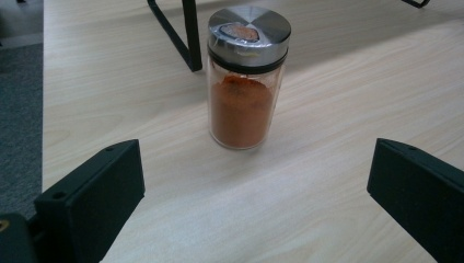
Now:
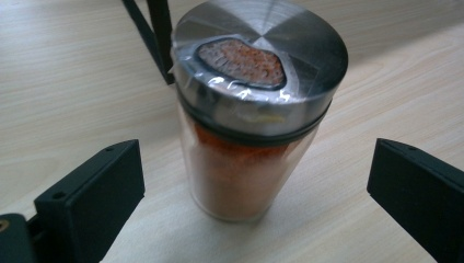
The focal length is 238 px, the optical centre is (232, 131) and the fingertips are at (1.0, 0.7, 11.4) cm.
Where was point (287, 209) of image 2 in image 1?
[276, 144]
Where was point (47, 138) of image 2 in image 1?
[114, 103]
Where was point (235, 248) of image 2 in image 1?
[239, 165]
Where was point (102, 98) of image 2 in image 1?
[147, 80]
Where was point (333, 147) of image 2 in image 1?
[310, 110]
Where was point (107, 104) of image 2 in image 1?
[151, 84]
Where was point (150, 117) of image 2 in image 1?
[181, 91]
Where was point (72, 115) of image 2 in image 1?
[128, 90]
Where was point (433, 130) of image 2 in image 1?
[386, 102]
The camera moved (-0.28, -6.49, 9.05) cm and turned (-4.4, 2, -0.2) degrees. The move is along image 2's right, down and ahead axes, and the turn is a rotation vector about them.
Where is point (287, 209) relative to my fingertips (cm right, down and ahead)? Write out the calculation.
Match in image 1: (276, 144)
Lens distortion: small
With the camera's turn undone = (276, 144) rotated by (4.4, -2, 0.2) degrees = (267, 126)
Disparity in y = 126 - 209 = -83 px
Pixels from centre = 126 - 131 = -5 px
Depth = (focal length · move down - pixels from centre · move ahead) / disparity = (238 · (-6.49) - (-5) · 9.05) / (-83) = (-1544.62 - (-45.25)) / (-83) = -1499.37 / (-83) = 18.1 cm
Right of the camera = (x - centre x) · depth / focal length = (287 - 232) · 18.1 / 238 = 4.2 cm
Down from the camera = (y - centre y) · depth / focal length = (209 - 131) · 18.1 / 238 = 5.9 cm
Offset = (right, down, depth) - fingertips = (4.2, 5.9, 18.1) - (1.0, 0.7, 11.4) = (3.2, 5.2, 6.7) cm
Would closing now pinch that exact spot? no
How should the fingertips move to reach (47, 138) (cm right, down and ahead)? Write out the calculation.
Match in image 1: (114, 103)
Lens distortion: small
With the camera's turn undone = (114, 103) rotated by (4.4, -2, 0.2) degrees = (102, 83)
Disparity in x = 102 - 47 = 55 px
Pixels from centre = 102 - 232 = -130 px
Depth = (focal length · move right - pixels from centre · move ahead) / disparity = (238 · (-0.28) - (-130) · 9.05) / 55 = (-66.64 - (-1176.5)) / 55 = 1109.86 / 55 = 20.2 cm
Right of the camera = (x - centre x) · depth / focal length = (47 - 232) · 20.2 / 238 = -15.7 cm
Down from the camera = (y - centre y) · depth / focal length = (138 - 131) · 20.2 / 238 = 0.6 cm
Offset = (right, down, depth) - fingertips = (-15.7, 0.6, 20.2) - (1.0, 0.7, 11.4) = (-16.7, -0.1, 8.8) cm
Would closing now pinch that exact spot? no
